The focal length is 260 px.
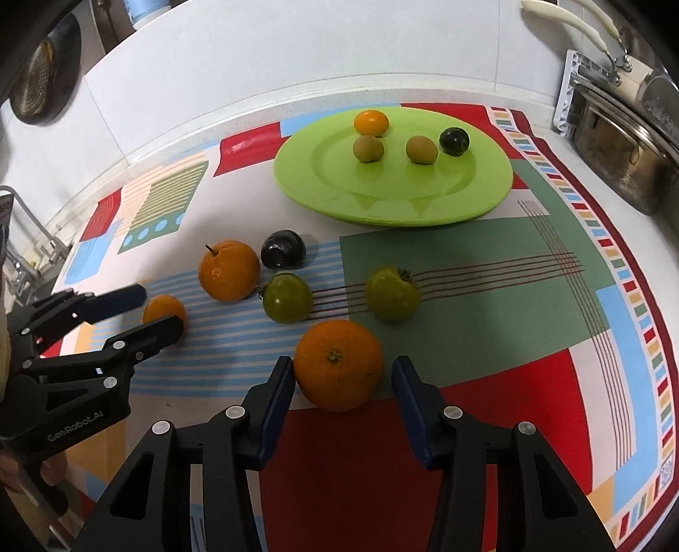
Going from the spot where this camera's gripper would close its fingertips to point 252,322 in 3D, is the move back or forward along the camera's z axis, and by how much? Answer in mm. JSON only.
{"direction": "forward", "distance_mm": 22}

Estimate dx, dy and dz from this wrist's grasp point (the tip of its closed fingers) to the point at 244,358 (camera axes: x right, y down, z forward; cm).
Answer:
(-5.8, 0.2, 1.1)

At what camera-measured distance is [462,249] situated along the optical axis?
0.16m

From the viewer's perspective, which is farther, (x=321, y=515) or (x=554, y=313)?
(x=554, y=313)

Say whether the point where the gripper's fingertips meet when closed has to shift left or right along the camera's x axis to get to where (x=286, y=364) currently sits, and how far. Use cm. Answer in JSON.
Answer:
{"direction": "left", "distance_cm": 2.4}

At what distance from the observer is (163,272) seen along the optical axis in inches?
7.41

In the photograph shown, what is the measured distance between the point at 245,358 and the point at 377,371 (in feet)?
0.26

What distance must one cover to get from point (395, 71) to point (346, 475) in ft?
1.33

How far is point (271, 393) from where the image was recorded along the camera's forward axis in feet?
0.27

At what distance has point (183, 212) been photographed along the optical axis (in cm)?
23.1

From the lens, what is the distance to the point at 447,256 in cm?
15.9

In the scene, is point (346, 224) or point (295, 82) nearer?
point (346, 224)

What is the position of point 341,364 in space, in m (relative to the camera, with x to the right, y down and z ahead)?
(-0.001, 0.028, 0.097)

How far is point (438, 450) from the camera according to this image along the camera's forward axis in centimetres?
6.1

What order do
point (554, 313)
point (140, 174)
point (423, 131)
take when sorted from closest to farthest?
point (554, 313) < point (423, 131) < point (140, 174)

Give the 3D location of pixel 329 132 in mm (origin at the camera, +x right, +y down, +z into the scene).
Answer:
(-15, -173, 246)

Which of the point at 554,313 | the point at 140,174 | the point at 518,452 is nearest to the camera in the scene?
the point at 518,452

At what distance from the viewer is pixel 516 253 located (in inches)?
6.07

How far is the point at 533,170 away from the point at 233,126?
0.37 metres

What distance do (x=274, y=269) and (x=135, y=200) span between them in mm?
320

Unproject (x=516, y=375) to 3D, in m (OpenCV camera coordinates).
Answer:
(0.094, 0.045, 0.114)

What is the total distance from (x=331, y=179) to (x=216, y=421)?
0.20 metres

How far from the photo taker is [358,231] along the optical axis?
0.590 ft

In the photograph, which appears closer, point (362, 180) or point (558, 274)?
point (558, 274)

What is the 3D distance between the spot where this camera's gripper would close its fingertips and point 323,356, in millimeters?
33

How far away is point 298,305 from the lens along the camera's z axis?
0.440ft

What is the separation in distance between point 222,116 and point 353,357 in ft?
1.17
